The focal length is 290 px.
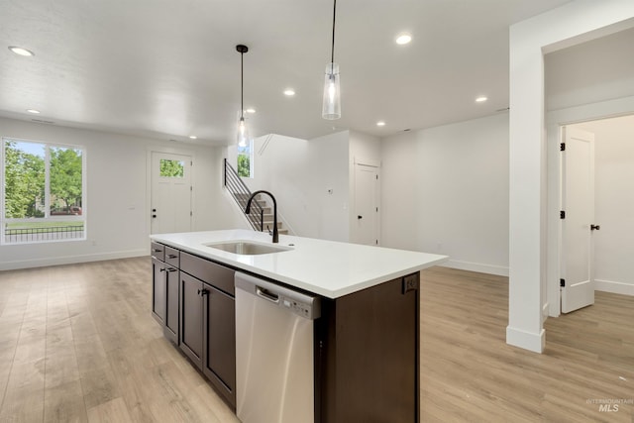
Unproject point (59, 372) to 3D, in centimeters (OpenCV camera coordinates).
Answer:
(-187, 117, 208)

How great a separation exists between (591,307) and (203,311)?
4198 millimetres

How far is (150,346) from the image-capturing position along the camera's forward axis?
8.06 ft

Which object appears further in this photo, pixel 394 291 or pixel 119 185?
pixel 119 185

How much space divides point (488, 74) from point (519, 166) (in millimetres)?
1536

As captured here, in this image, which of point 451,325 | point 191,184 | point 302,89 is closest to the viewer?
point 451,325

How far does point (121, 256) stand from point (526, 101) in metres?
7.38

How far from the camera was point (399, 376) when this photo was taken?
1.39 meters

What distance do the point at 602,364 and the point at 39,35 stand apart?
17.4 feet

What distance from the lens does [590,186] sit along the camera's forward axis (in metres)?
3.39

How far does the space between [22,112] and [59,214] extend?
6.30 feet

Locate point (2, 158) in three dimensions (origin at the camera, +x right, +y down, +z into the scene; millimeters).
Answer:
(-5565, -929, 5062)

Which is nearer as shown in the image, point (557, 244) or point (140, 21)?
point (140, 21)

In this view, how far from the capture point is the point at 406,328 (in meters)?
1.43

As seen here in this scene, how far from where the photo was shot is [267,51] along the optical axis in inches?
110

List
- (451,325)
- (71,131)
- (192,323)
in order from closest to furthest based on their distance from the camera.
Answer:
(192,323) < (451,325) < (71,131)

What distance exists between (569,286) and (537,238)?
4.85 feet

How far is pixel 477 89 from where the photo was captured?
3693 millimetres

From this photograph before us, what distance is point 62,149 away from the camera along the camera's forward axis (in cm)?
568

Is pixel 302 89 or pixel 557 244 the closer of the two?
pixel 557 244

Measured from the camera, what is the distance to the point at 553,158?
304 centimetres

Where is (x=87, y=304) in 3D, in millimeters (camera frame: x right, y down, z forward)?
(-2760, 1121, 3443)

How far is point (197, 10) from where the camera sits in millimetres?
2193
